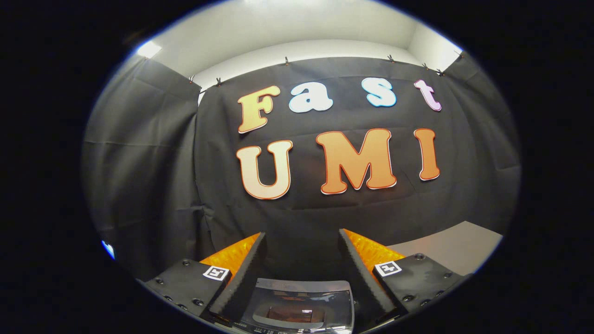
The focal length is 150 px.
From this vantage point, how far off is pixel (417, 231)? I'd estimate 56.6 centimetres.
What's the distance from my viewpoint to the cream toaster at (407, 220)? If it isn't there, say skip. skip
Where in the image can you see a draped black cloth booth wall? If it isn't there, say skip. (306, 218)
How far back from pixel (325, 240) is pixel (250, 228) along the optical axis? Estimated 9.9 centimetres.
